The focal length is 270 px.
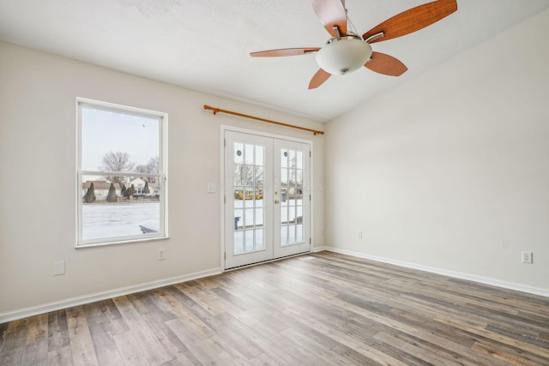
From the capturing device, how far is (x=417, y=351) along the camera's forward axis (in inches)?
76.4

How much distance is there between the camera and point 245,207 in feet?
13.6

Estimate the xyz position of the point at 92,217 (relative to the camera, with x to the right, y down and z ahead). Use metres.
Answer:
(-1.99, 0.38, 2.97)

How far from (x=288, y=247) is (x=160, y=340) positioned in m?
2.85

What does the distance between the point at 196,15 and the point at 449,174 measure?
3.62 m

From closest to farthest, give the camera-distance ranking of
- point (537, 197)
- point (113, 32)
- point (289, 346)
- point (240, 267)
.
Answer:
1. point (289, 346)
2. point (113, 32)
3. point (537, 197)
4. point (240, 267)

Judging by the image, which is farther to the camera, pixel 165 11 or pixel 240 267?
pixel 240 267

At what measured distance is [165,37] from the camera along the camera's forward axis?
8.70ft

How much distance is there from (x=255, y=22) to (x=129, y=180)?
2238 mm

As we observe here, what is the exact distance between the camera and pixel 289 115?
4.77 m

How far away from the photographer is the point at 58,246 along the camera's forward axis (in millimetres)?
2709

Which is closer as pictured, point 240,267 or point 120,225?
point 120,225

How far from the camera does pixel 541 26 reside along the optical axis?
3029 mm

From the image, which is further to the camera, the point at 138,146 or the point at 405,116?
the point at 405,116

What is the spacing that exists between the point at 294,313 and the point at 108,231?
223 cm

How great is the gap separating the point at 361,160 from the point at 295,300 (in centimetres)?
280

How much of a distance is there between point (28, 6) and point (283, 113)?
3.29 meters

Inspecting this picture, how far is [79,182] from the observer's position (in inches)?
113

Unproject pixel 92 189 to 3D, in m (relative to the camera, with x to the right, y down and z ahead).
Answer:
(-2.00, 0.08, 2.97)

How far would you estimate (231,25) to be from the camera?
103 inches

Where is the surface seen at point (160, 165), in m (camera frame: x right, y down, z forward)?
(-1.44, -0.22, 3.44)

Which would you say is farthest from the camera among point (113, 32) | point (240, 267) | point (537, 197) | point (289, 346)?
point (240, 267)

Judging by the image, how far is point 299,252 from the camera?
193 inches
